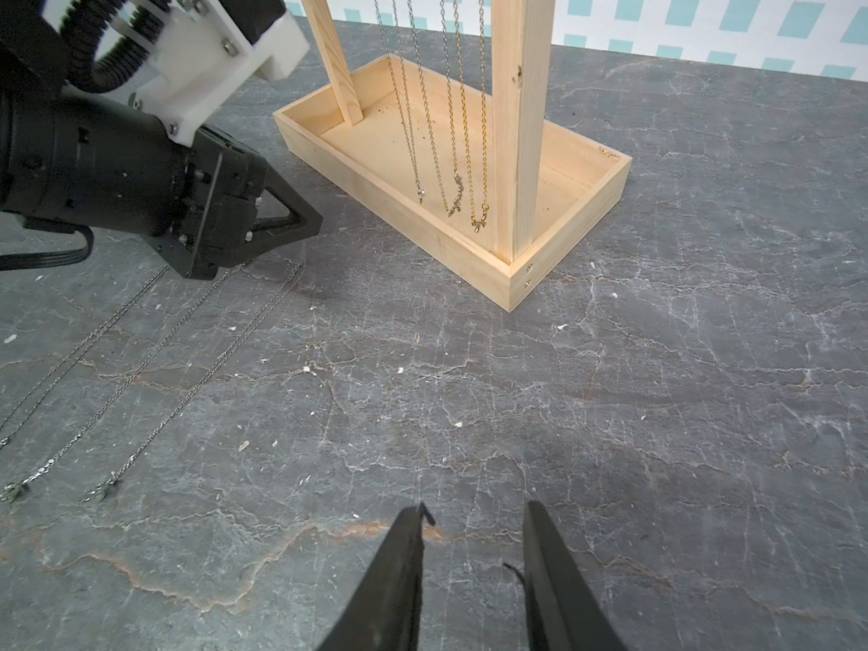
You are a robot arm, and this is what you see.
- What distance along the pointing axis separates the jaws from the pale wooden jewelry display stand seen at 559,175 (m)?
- Roughly 0.306 metres.
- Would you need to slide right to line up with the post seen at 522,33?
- yes
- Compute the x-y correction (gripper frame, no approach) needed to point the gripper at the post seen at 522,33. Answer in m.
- It's 0.019 metres to the right and 0.119 metres up.
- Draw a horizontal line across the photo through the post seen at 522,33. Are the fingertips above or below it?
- The fingertips appear below the post seen at 522,33 in the photo.
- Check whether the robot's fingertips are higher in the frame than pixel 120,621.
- Yes.
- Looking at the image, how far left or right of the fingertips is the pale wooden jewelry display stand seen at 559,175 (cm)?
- 7.9 centimetres to the right, more or less.
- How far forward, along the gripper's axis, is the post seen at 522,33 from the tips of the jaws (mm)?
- Roughly 126 millimetres.
